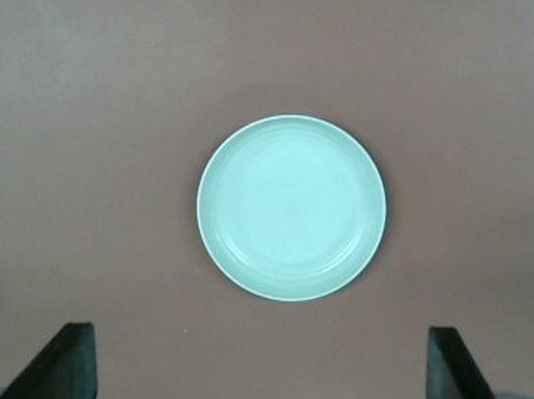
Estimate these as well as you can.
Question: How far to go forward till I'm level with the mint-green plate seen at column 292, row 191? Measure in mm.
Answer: 444 mm along the approach axis.

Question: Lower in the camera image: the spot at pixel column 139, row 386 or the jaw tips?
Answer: The spot at pixel column 139, row 386 is lower in the camera image.

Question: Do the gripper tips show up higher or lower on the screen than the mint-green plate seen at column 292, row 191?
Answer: The gripper tips are lower in the picture.

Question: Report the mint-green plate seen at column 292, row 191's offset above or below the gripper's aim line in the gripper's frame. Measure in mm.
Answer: You'd move 53 mm down.

